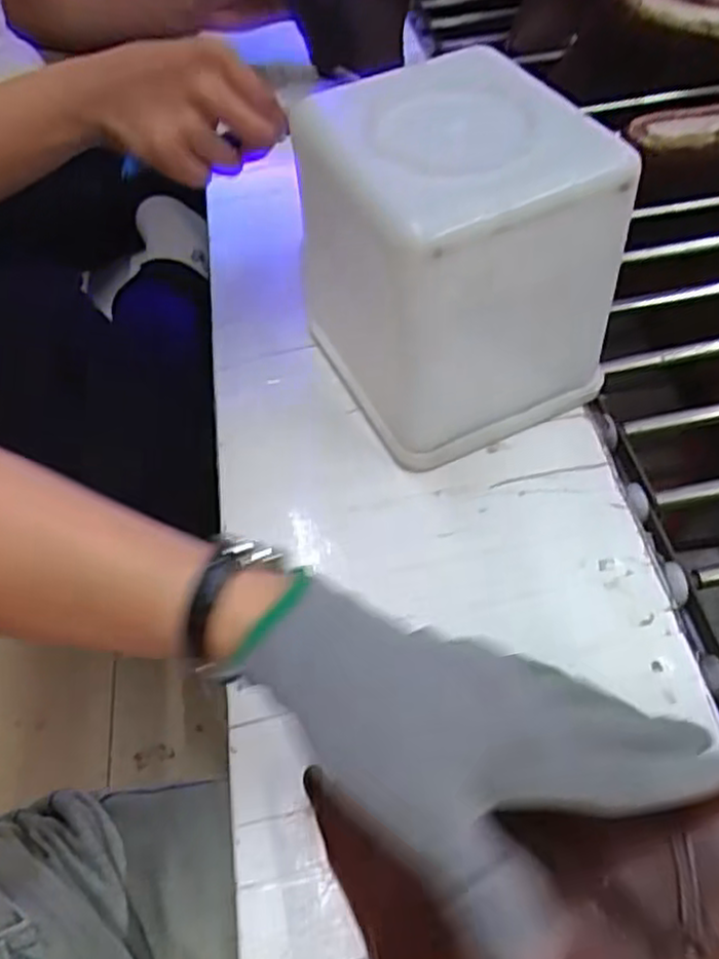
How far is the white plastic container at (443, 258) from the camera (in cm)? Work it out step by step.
Edge pixels: (459, 51), (459, 457)
Real span: about 23.8 cm
Span in pixels = 457 - 51 = 406 px
Focal length: about 760 px
Depth = focal length * real span / span in pixels = 760 * 23.8 / 406 = 44.6 cm
